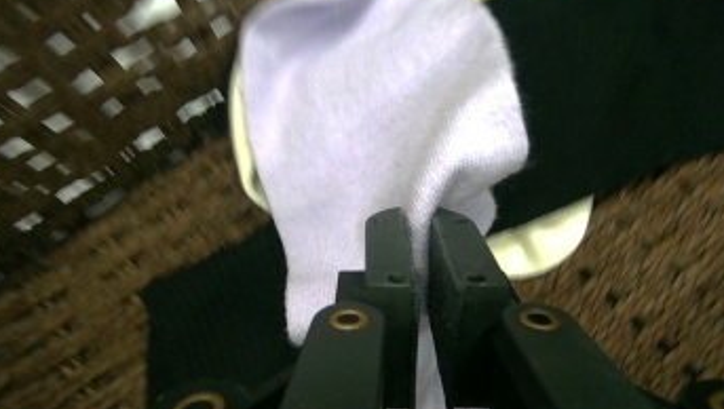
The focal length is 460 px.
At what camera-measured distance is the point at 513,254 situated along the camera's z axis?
15.5cm

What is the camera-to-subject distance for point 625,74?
15.3 centimetres

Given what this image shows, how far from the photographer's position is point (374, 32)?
0.15 metres

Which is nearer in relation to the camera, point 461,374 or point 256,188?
point 461,374

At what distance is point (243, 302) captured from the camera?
0.491 ft

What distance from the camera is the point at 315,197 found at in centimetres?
13.3

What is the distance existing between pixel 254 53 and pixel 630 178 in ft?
0.42

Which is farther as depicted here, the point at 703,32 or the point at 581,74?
the point at 703,32

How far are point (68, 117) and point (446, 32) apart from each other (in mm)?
115

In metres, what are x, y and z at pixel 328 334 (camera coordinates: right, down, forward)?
(-0.005, 0.019, 0.067)

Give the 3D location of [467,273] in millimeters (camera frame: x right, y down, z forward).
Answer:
(19, 12, 80)

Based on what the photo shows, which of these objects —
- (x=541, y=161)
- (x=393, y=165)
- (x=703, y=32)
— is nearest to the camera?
(x=393, y=165)

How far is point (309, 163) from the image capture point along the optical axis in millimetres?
136

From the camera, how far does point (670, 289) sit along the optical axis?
0.15m

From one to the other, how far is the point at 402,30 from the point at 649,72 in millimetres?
86

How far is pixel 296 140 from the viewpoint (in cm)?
14.0

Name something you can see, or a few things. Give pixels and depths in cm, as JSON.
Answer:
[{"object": "pale lilac sock", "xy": [385, 127], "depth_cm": 13.4}]

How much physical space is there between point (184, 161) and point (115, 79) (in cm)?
4.3
